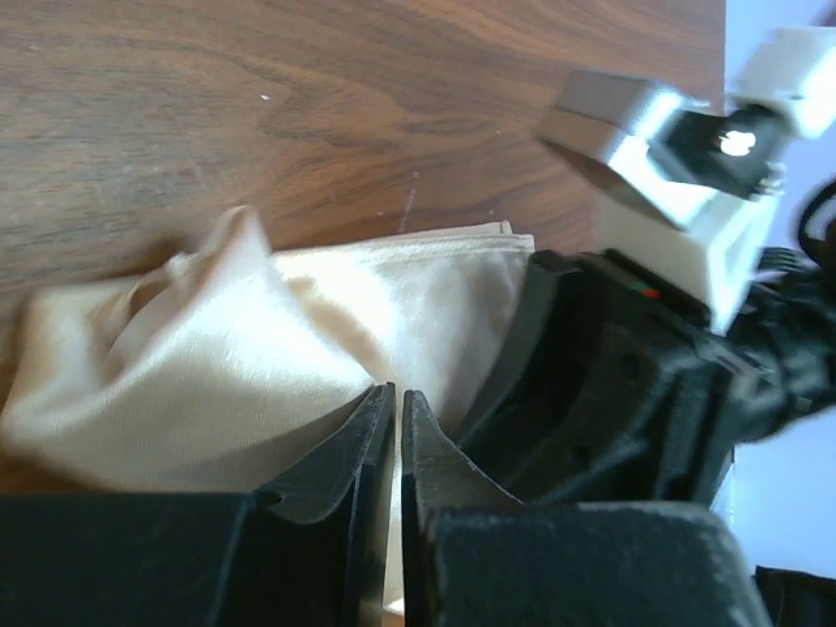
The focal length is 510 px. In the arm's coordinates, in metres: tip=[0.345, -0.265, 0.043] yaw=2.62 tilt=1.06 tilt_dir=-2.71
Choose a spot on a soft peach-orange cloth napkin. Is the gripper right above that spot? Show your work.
Soft peach-orange cloth napkin: pixel (199, 372)
Spot straight below the gripper: (329, 386)
Error right in the image ~ -0.052 m
Error up in the image ~ 0.013 m
Image right, in the arm's axes = (cos(yaw), sin(yaw)) = (cos(2.62), sin(2.62)) = (-0.867, 0.498)
Image up, in the arm's axes = (-sin(yaw), cos(yaw)) = (-0.498, -0.867)
Move = error right * image right + error up * image up = -0.052 * (-0.867, 0.498) + 0.013 * (-0.498, -0.867) = (0.039, -0.037) m
Goal = tip + move = (0.345, -0.265) + (0.039, -0.037) = (0.384, -0.302) m
Distance to move = sqrt(0.039**2 + (-0.037)**2) = 0.054 m
Lined up (within 0.02 m)? 0.054 >= 0.02, so no
